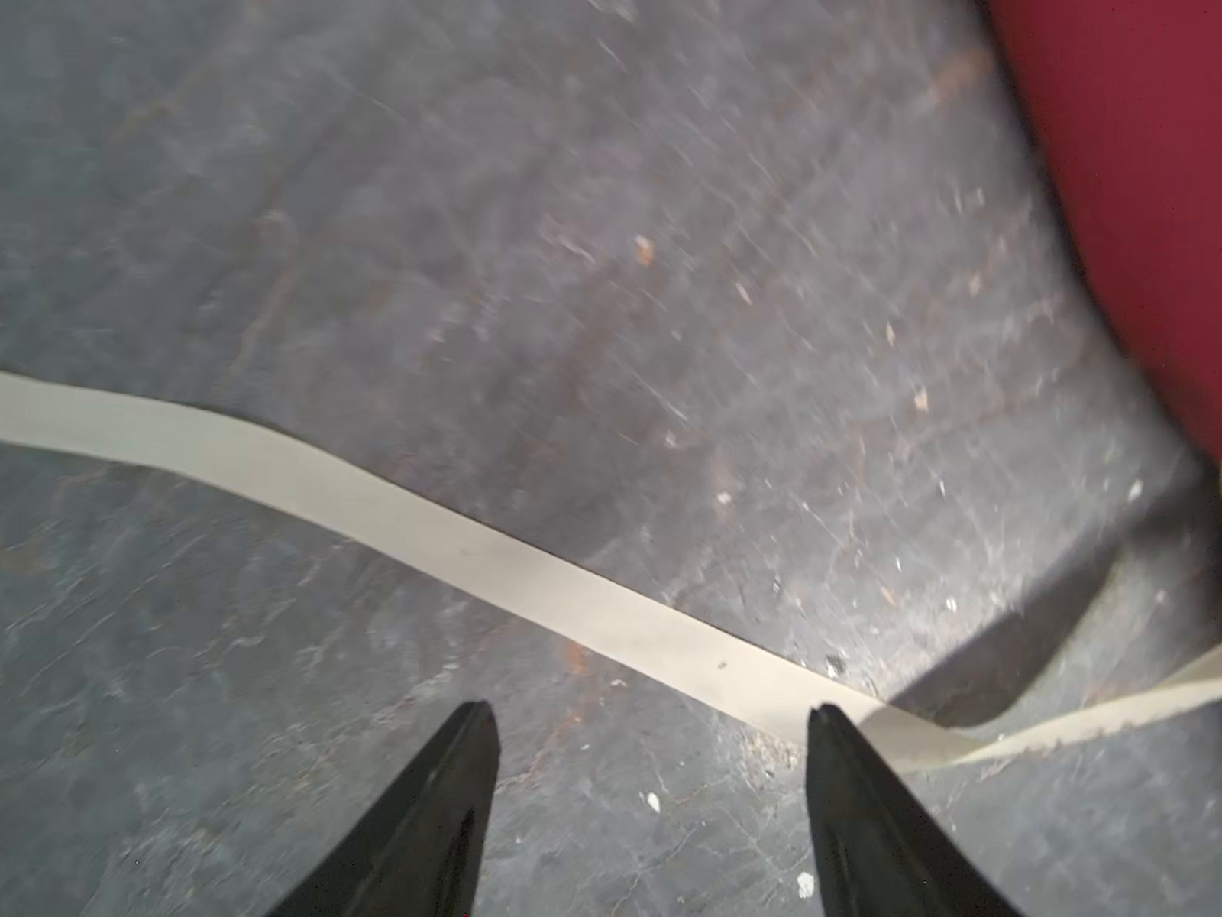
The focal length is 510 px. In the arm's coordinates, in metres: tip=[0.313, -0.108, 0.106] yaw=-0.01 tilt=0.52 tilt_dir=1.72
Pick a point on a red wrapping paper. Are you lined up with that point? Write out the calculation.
Red wrapping paper: at (1200, 109)
Spot straight below the gripper: (665, 604)
Error right in the image ≈ 0.143 m
Error up in the image ≈ 0.134 m
Image right, in the arm's axes = (cos(yaw), sin(yaw)) = (cos(-0.01), sin(-0.01)) = (1.000, -0.010)
Image up, in the arm's axes = (-sin(yaw), cos(yaw)) = (0.010, 1.000)
Move = error right × image right + error up × image up = 0.143 × (1.000, -0.010) + 0.134 × (0.010, 1.000) = (0.144, 0.133) m
New position = tip + move = (0.313, -0.108) + (0.144, 0.133) = (0.457, 0.025) m
Distance to move = √(0.144² + 0.133²) = 0.196 m
Lined up (within 0.02 m)? 0.196 ≥ 0.02, so no
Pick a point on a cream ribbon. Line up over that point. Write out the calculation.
Cream ribbon: at (218, 450)
Spot straight below the gripper: (665, 604)
Error right in the image ≈ -0.180 m
Error up in the image ≈ 0.053 m
Image right, in the arm's axes = (cos(yaw), sin(yaw)) = (cos(-0.01), sin(-0.01)) = (1.000, -0.010)
Image up, in the arm's axes = (-sin(yaw), cos(yaw)) = (0.010, 1.000)
Move = error right × image right + error up × image up = -0.180 × (1.000, -0.010) + 0.053 × (0.010, 1.000) = (-0.179, 0.055) m
New position = tip + move = (0.313, -0.108) + (-0.179, 0.055) = (0.134, -0.053) m
Distance to move = √((-0.179)² + 0.055²) = 0.187 m
Lined up before moving (within 0.02 m)? 0.187 ≥ 0.02, so no
